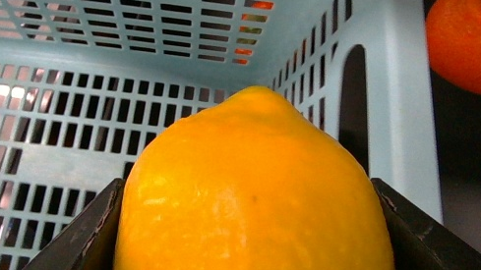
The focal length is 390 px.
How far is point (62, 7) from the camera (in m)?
0.29
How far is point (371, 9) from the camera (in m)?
0.18
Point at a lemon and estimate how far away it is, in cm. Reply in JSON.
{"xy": [257, 231], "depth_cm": 6.6}
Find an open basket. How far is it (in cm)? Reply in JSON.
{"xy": [145, 63], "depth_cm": 34.9}
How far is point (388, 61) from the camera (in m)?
0.16
